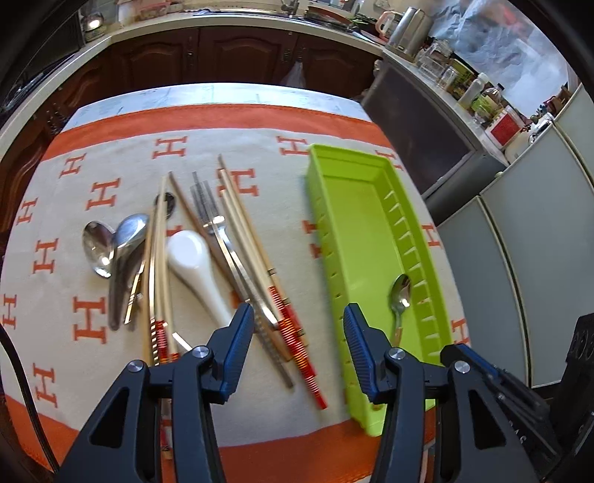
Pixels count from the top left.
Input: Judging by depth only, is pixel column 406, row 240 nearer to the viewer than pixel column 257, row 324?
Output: No.
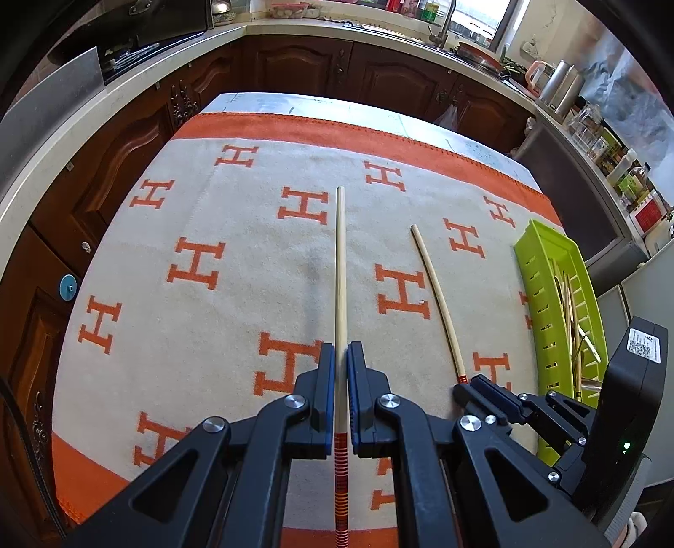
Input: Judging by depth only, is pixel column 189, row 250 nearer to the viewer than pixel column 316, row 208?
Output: Yes.
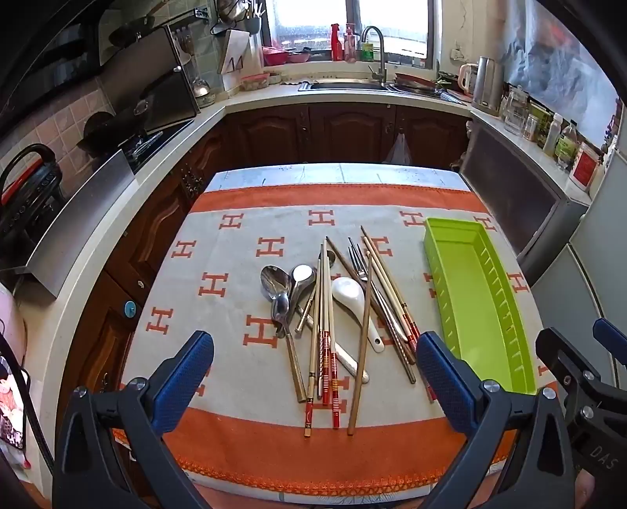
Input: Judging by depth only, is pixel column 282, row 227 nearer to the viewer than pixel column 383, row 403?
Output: No.
